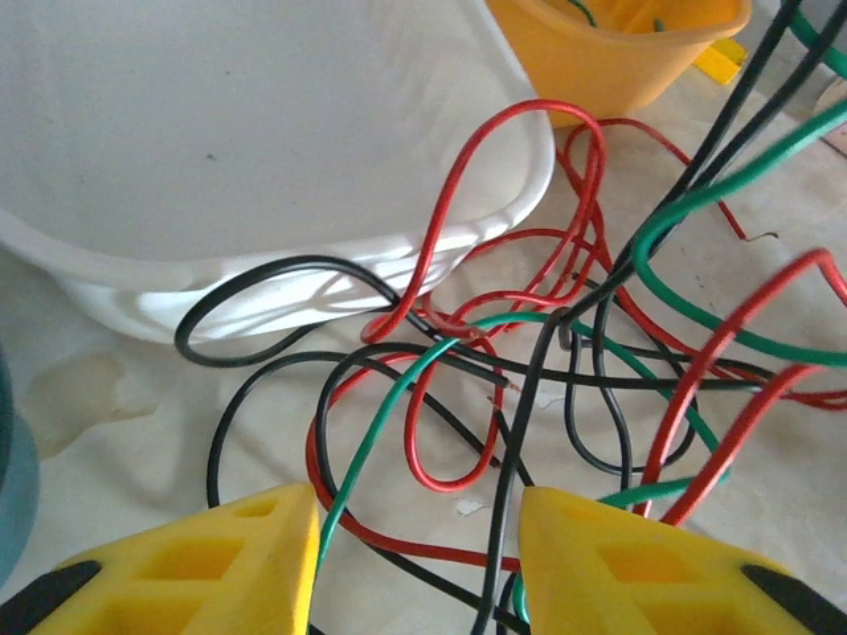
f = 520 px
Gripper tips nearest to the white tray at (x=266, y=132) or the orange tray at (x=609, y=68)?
white tray

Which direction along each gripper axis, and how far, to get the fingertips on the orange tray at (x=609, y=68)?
8.2 cm to the right, 7.3 cm up, 18.0 cm forward

